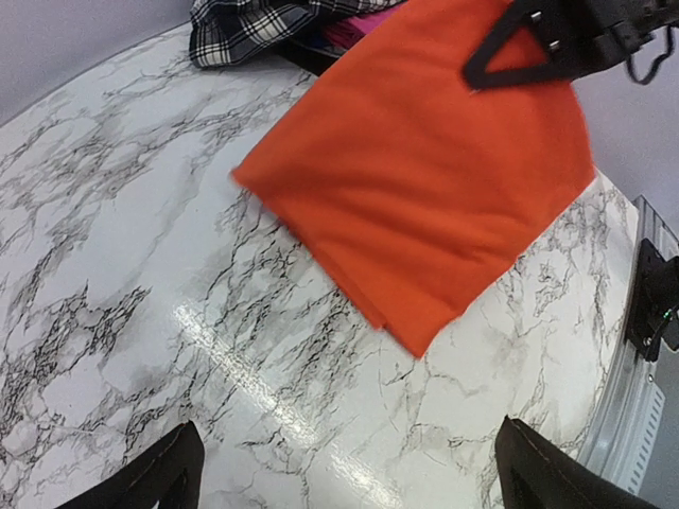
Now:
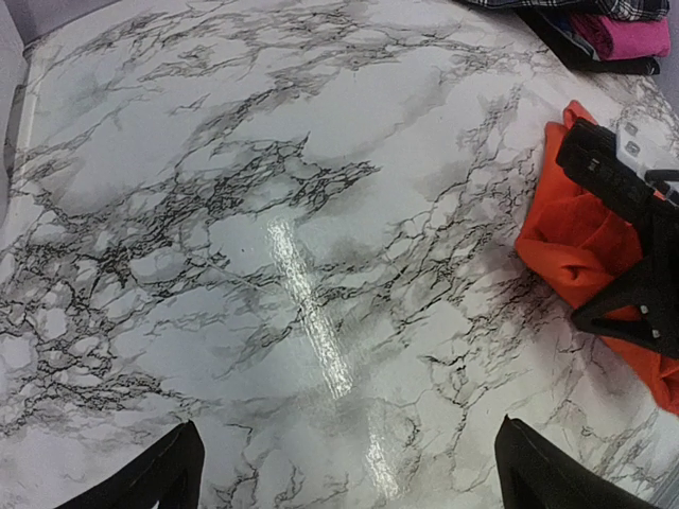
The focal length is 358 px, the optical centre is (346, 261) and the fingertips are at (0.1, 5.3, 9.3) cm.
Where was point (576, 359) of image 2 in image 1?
[411, 383]
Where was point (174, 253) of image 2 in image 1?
[27, 424]
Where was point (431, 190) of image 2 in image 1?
[199, 289]
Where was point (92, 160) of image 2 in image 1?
out of view
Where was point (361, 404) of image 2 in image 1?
[205, 501]
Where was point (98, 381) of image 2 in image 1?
out of view
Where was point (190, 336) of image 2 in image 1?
[62, 487]
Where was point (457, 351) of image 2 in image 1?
[271, 428]
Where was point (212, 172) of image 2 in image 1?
[29, 345]
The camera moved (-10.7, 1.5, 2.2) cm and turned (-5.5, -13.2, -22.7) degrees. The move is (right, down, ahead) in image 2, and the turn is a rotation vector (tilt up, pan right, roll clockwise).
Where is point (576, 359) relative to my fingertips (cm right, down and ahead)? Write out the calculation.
Match in image 1: (411, 383)
Lens distortion: too large to triangulate
Depth: about 23.2 cm
Right of the camera: about 17.9 cm
Down from the camera: about 7.6 cm
Offset = (right, down, depth) - fingertips = (17.9, 7.6, 23.2) - (0.1, 5.3, 9.3) = (17.8, 2.3, 13.9) cm
Would the fingertips close on that exact spot? no
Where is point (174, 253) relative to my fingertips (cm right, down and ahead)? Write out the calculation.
Match in image 1: (27, 424)
Lens distortion: too large to triangulate
Depth: about 21.3 cm
Right of the camera: about -11.1 cm
Down from the camera: about -0.5 cm
Offset = (right, down, depth) - fingertips = (-11.1, -0.5, 21.3) - (0.1, 5.3, 9.3) = (-11.2, -5.8, 12.0) cm
Would the fingertips close on that exact spot? no
